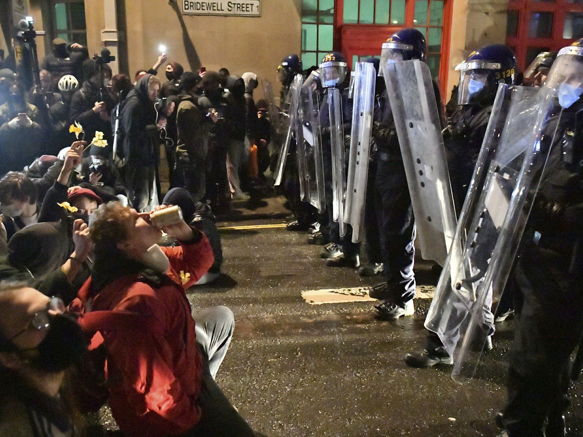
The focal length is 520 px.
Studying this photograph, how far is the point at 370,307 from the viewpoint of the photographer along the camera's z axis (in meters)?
4.56

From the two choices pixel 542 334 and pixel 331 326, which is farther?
pixel 331 326

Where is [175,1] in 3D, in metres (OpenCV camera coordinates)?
(-2.20, -4.14, 9.80)

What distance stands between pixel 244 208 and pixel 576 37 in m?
7.98

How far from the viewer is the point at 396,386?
10.8 ft

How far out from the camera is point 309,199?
6270 millimetres

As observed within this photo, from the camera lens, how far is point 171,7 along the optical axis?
32.2ft

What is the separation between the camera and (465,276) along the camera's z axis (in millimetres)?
2678

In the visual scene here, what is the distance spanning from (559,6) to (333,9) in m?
4.59

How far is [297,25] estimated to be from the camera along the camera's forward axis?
10.2 meters

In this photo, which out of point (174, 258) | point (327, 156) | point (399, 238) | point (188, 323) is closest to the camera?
point (188, 323)

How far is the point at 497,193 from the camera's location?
2459 mm

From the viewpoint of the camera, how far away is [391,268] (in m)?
4.22

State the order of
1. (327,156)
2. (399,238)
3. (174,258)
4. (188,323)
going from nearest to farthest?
1. (188,323)
2. (174,258)
3. (399,238)
4. (327,156)

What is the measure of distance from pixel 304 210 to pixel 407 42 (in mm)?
3393

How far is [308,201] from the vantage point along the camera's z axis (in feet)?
21.0

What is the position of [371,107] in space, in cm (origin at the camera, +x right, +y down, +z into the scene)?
(64, -88, 411)

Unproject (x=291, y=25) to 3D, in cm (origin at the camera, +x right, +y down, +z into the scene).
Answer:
(0, -384, 1023)

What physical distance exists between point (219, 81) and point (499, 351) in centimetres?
557

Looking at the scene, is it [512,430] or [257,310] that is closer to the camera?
[512,430]

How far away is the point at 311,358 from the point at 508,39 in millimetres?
9416

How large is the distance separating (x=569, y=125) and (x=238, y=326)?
9.33 feet
